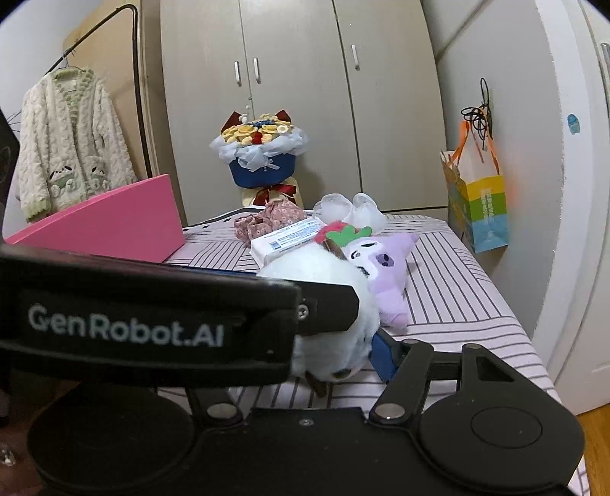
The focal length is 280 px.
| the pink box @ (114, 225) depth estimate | 26.2cm. |
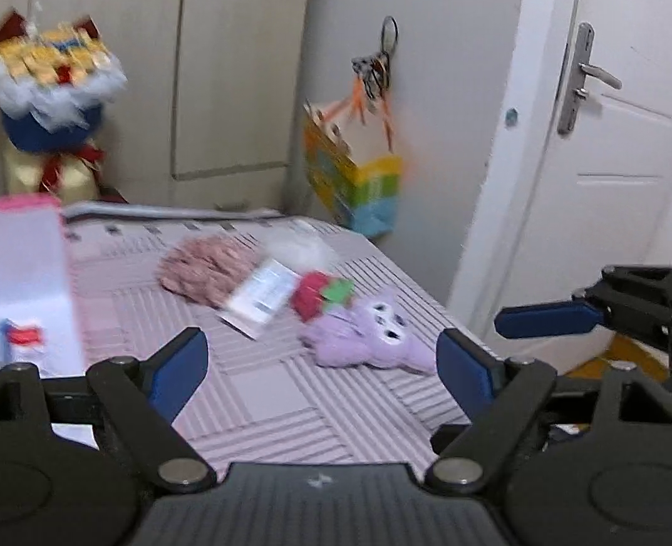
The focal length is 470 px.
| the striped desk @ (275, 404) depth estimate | 36.6cm. |
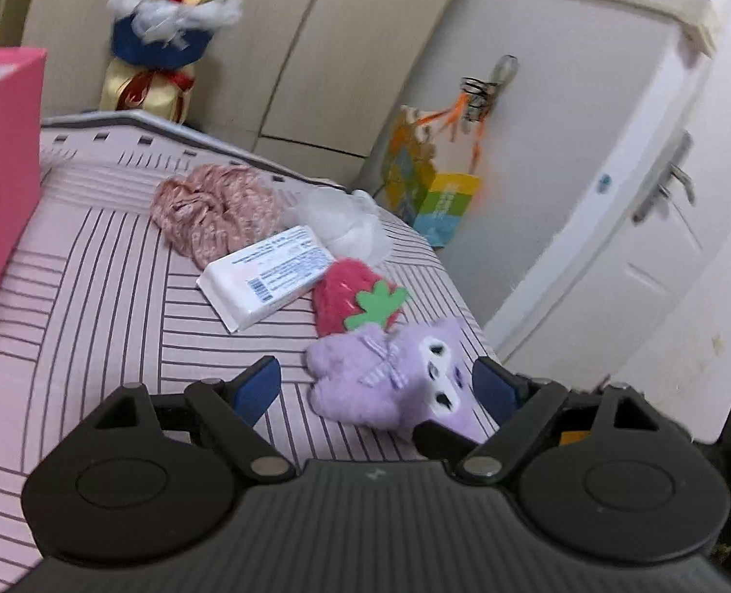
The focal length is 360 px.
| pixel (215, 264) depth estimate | 19.8cm. |
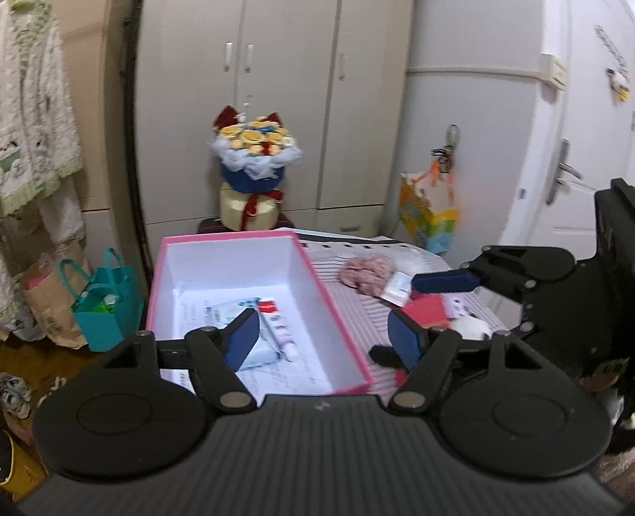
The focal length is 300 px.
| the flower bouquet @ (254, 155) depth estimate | 76.5cm. |
